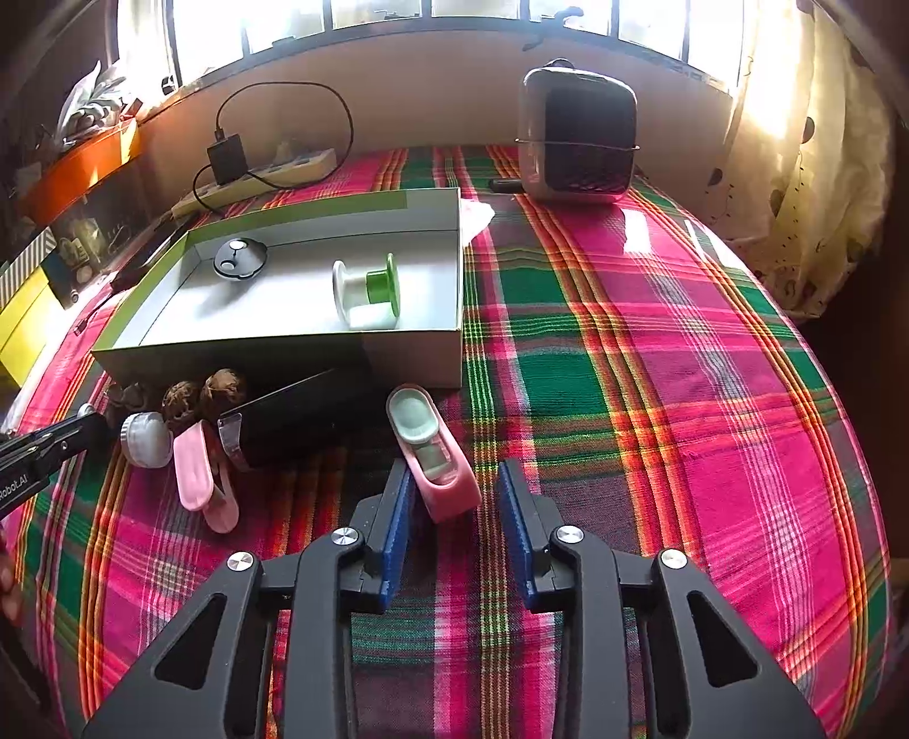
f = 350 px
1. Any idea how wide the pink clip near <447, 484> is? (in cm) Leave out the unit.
1.7
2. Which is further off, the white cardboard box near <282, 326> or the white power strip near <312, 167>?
white power strip
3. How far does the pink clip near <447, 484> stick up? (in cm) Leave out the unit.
2.2
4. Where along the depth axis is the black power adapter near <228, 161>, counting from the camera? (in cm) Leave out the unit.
33.6
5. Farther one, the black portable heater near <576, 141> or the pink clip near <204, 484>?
black portable heater
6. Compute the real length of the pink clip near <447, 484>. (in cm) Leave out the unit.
5.0
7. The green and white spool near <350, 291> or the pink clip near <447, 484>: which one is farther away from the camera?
green and white spool
